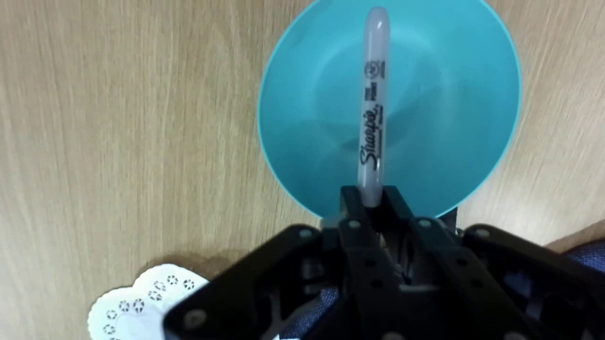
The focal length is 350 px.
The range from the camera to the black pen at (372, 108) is 14.6 centimeters.
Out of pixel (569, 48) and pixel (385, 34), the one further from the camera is pixel (569, 48).
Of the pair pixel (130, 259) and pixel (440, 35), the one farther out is pixel (130, 259).
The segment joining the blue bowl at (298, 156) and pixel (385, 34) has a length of 15.1 centimeters.
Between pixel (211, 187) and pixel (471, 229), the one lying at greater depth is pixel (211, 187).
